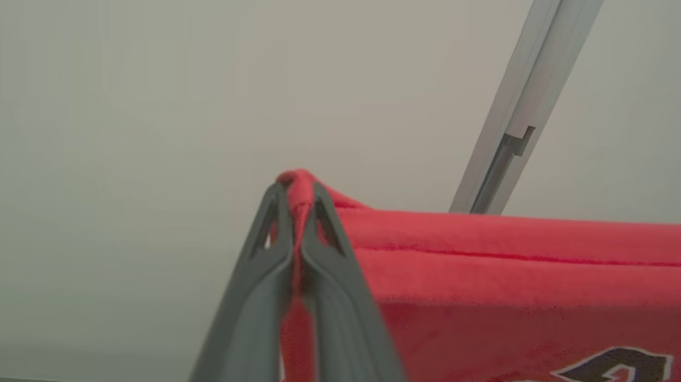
Point x=312, y=146 is at a depth of 40.8cm.
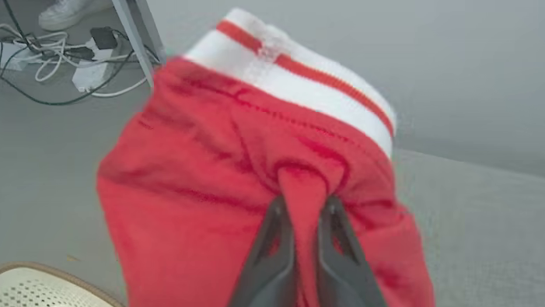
Point x=414, y=200 is at a depth of 35.4cm.
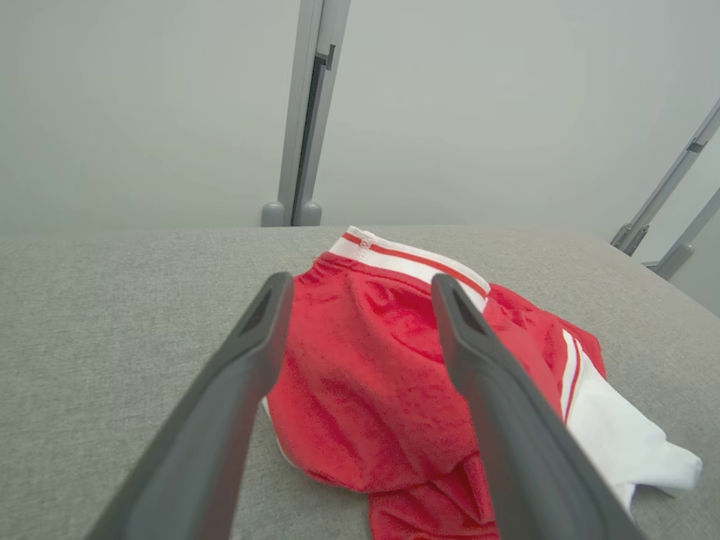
The garment at x=361, y=374 is at a depth of 15.8cm.
